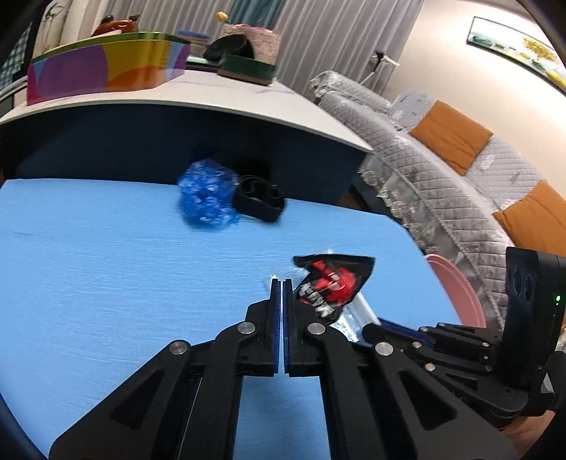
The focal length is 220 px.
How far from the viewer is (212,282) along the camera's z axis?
16.5 cm

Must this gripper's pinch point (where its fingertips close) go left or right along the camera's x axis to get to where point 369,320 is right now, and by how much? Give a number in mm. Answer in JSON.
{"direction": "right", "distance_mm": 70}

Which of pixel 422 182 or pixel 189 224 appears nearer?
pixel 189 224

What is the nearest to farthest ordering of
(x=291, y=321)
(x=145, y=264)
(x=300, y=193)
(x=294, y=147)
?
(x=291, y=321) < (x=145, y=264) < (x=294, y=147) < (x=300, y=193)

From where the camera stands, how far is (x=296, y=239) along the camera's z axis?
237 mm

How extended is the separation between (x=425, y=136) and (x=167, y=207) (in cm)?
152.5

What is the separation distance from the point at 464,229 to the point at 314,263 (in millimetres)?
648

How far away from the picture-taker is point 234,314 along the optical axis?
0.153 meters

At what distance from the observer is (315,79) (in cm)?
140.7

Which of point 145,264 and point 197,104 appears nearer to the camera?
point 145,264

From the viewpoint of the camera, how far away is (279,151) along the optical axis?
238 mm

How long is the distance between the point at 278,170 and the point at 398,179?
72.0 cm

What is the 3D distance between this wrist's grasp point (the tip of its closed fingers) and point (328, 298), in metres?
0.044

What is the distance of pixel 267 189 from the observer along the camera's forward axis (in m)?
0.240

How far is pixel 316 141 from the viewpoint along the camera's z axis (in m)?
0.238

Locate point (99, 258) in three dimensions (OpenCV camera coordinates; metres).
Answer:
(-0.154, 0.024, 0.133)

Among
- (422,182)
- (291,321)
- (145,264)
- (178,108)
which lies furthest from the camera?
(422,182)

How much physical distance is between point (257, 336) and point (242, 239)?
141mm

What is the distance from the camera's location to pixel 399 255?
29.0cm

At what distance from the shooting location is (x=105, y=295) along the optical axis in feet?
0.384

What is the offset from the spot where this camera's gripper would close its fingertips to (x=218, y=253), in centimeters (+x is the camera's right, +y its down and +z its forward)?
(-5.7, -1.5, 5.7)

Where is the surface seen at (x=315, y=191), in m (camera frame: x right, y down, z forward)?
(0.045, -0.053, 0.294)

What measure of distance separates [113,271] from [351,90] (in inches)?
70.66

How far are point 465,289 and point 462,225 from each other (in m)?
0.242

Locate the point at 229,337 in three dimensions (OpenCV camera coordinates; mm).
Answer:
(-19, 39, 71)

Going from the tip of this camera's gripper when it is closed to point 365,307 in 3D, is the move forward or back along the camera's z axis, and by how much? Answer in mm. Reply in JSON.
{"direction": "forward", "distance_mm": 29}

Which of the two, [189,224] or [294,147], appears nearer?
[189,224]
